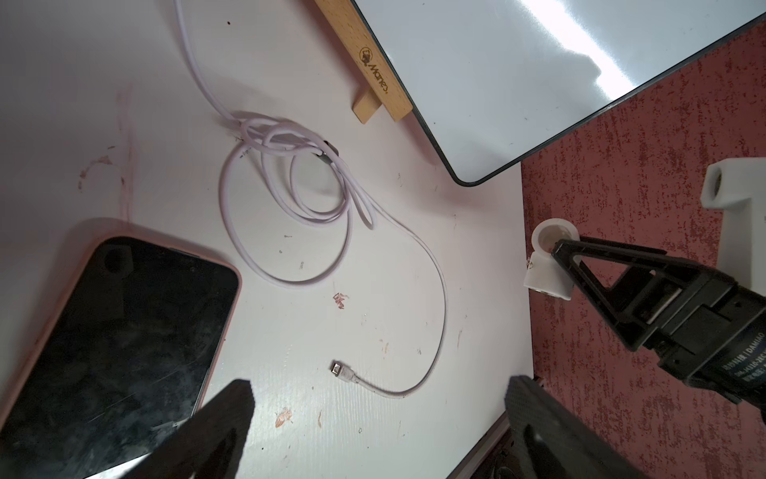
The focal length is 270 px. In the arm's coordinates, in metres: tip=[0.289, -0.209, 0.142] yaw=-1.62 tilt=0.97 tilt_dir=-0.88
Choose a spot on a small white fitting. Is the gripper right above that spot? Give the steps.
Small white fitting: pixel (546, 278)
Spot straight below the gripper: (239, 333)
Gap right in the picture ≈ 0.194 m
Gap up in the picture ≈ 0.034 m
Picture right, in the arm's axes = (cos(yaw), sin(yaw)) = (cos(-1.62), sin(-1.62)) = (-0.049, -0.999)
Picture up, in the arm's axes = (-sin(yaw), cos(yaw)) = (0.999, -0.049)
Move = gap right × picture right + gap up × picture up = 0.194 × (-0.049, -0.999) + 0.034 × (0.999, -0.049) = (0.024, -0.195) m
Goal = tip + move = (0.289, -0.209) + (0.024, -0.195) = (0.313, -0.404) m
Distance to move = √(0.024² + (-0.195)²) = 0.196 m
Lined up (within 0.02 m)? 0.196 ≥ 0.02, so no
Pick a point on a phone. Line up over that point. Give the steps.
Phone: pixel (115, 383)
Spot straight below the gripper: (239, 333)
Gap right in the picture ≈ -0.061 m
Gap up in the picture ≈ -0.012 m
Picture right, in the arm's axes = (cos(yaw), sin(yaw)) = (cos(-1.62), sin(-1.62)) = (-0.049, -0.999)
Picture up, in the arm's axes = (-sin(yaw), cos(yaw)) = (0.999, -0.049)
Move = gap right × picture right + gap up × picture up = -0.061 × (-0.049, -0.999) + (-0.012) × (0.999, -0.049) = (-0.009, 0.062) m
Goal = tip + move = (0.289, -0.209) + (-0.009, 0.062) = (0.280, -0.147) m
Distance to move = √((-0.009)² + 0.062²) = 0.063 m
Lined up to begin with (within 0.02 m)? 0.063 ≥ 0.02, so no
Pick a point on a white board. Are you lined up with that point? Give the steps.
White board: pixel (509, 70)
Spot straight below the gripper: (239, 333)
Gap right in the picture ≈ 0.170 m
Gap up in the picture ≈ 0.208 m
Picture right, in the arm's axes = (cos(yaw), sin(yaw)) = (cos(-1.62), sin(-1.62)) = (-0.049, -0.999)
Picture up, in the arm's axes = (-sin(yaw), cos(yaw)) = (0.999, -0.049)
Move = gap right × picture right + gap up × picture up = 0.170 × (-0.049, -0.999) + 0.208 × (0.999, -0.049) = (0.199, -0.180) m
Goal = tip + move = (0.289, -0.209) + (0.199, -0.180) = (0.488, -0.389) m
Distance to move = √(0.199² + (-0.180)²) = 0.268 m
Lined up (within 0.02 m)? 0.268 ≥ 0.02, so no
